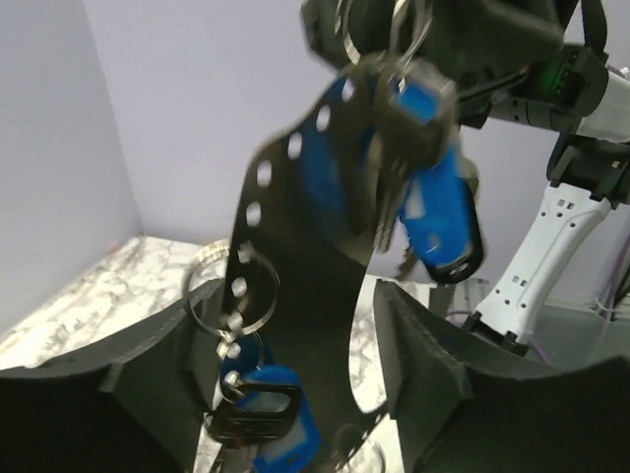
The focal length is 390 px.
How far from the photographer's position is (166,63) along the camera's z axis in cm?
74.9

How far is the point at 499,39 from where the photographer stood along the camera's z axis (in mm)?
112

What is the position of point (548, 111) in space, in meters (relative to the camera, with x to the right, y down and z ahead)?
(0.153, -0.086, 0.254)

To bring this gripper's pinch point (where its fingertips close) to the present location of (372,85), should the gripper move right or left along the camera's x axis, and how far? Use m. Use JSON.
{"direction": "right", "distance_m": 0.020}

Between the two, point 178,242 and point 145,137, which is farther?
point 178,242

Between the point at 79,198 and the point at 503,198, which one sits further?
the point at 79,198

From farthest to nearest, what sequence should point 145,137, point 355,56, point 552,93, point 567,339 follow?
point 145,137 → point 567,339 → point 552,93 → point 355,56

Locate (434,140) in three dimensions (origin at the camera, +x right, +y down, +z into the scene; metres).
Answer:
(0.027, -0.023, 0.088)

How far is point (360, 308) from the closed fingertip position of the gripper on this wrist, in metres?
0.604

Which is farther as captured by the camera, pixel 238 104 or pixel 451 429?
pixel 238 104

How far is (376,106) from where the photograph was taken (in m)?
0.091

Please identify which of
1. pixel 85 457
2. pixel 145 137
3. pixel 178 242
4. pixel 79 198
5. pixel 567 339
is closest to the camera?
pixel 85 457

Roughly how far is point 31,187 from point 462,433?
0.828 meters

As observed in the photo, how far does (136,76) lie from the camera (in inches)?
30.69

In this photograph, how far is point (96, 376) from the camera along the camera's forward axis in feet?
0.209

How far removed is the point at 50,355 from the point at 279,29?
2.190ft

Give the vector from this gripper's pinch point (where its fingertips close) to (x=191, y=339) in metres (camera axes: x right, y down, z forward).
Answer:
(-0.030, 0.009, -0.038)

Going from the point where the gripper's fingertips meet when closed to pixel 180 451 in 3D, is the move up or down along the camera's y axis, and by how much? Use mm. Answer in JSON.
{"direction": "down", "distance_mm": 38}

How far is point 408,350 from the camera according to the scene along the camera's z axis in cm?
10.4

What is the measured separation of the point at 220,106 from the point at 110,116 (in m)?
0.263

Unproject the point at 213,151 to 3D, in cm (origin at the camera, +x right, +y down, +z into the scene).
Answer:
(-22.4, -19.2, 82.2)

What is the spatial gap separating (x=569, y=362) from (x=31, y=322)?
3.067 ft

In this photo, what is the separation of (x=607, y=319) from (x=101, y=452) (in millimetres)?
877

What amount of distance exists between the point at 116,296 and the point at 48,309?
11.8cm

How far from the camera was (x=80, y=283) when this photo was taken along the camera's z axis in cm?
79.1

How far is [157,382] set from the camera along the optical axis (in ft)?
0.285

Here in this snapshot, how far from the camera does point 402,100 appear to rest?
3.51 inches
